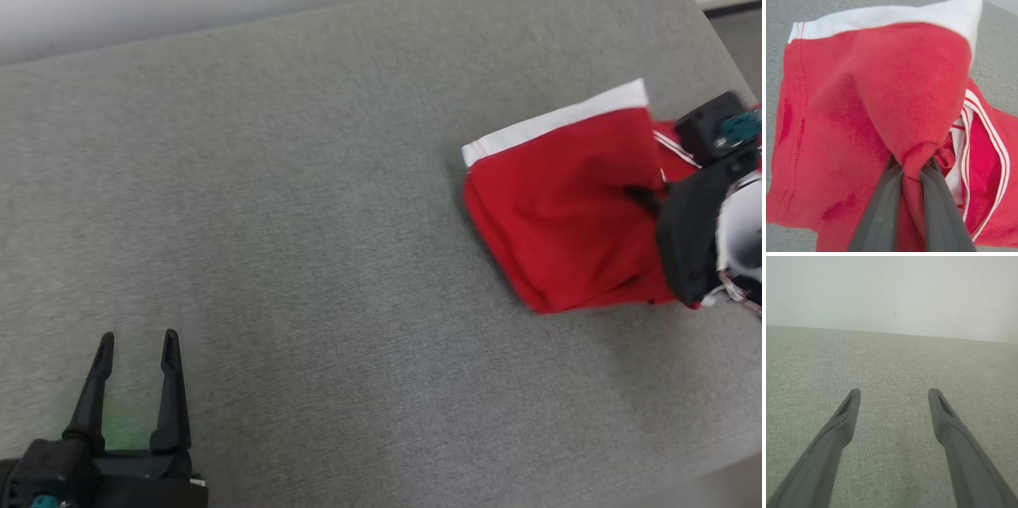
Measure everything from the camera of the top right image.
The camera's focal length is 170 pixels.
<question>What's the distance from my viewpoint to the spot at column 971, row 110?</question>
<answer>~7.1 in</answer>
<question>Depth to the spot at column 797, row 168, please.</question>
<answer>~6.4 in</answer>
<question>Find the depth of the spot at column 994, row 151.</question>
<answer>~7.2 in</answer>
